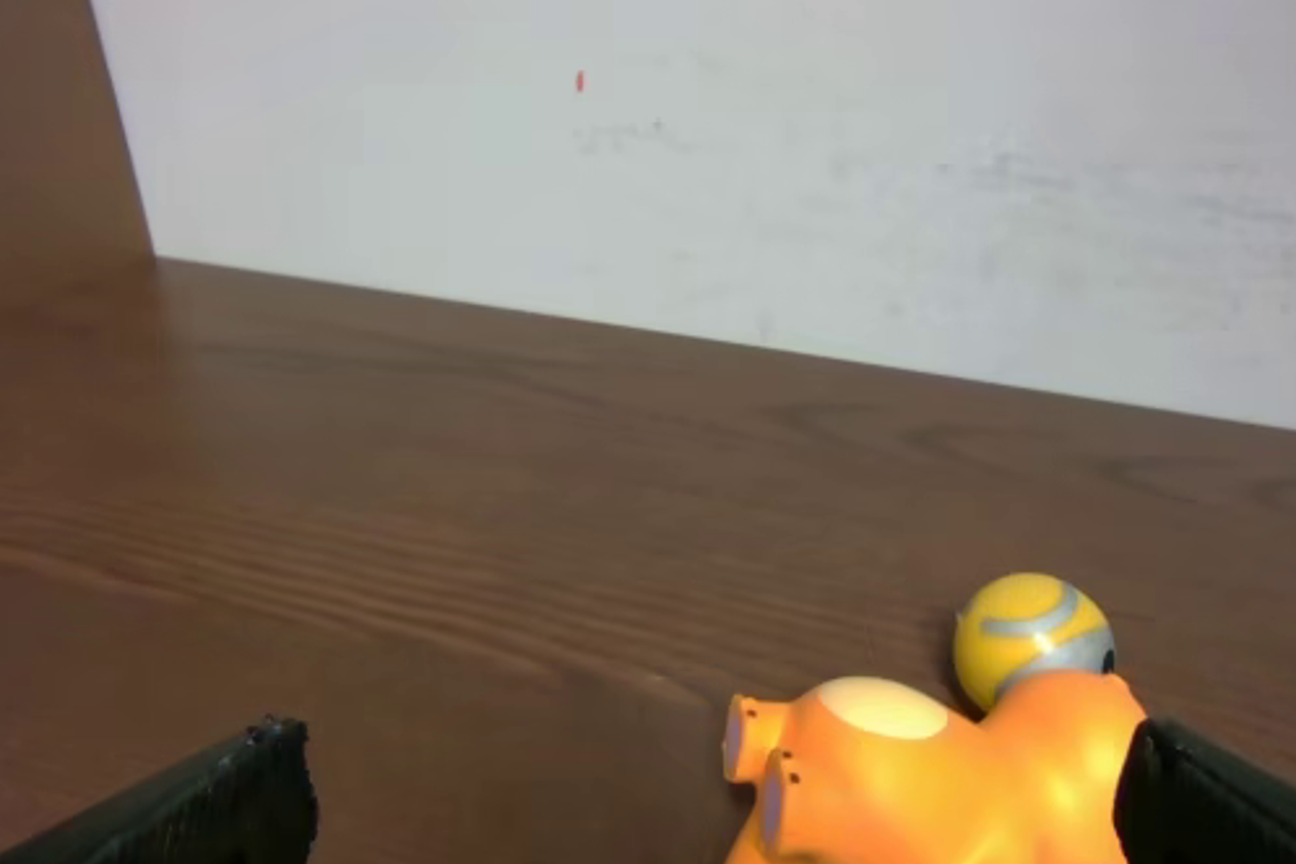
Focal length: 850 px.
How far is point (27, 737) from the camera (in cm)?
28.4
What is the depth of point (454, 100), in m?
0.56
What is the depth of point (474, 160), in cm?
57.3
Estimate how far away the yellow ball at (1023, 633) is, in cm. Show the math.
Real size ≈ 5.3 cm
Edge pixels: (957, 655), (1098, 610)
Size in the image = √((1098 − 957)² + (655 − 610)²) = 148 px
Depth = focal length × real size / size in the image = 850 × 5.3 / 148 = 30.4 cm
